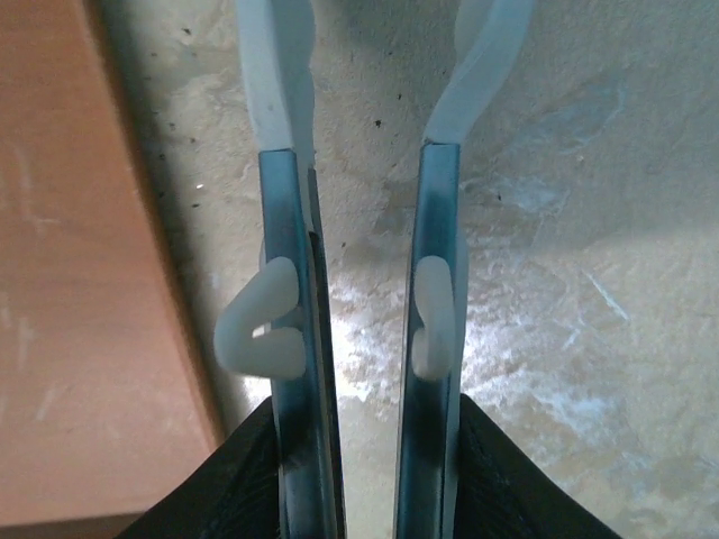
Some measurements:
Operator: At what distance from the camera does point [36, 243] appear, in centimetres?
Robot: 12.2 centimetres
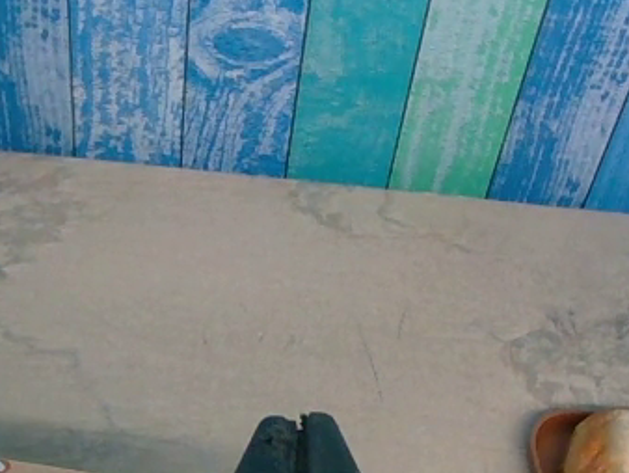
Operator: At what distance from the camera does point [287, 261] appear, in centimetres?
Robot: 55.4 centimetres
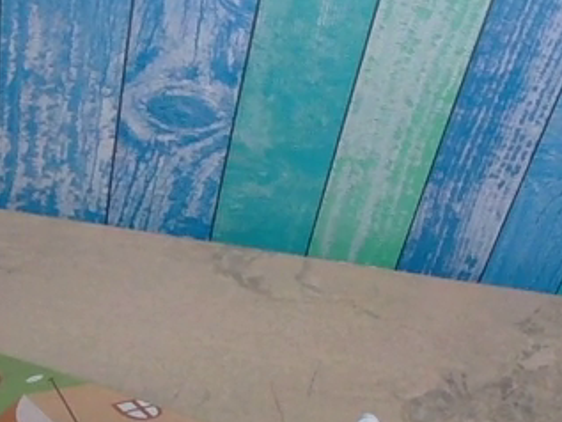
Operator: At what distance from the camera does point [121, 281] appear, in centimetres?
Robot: 57.7 centimetres
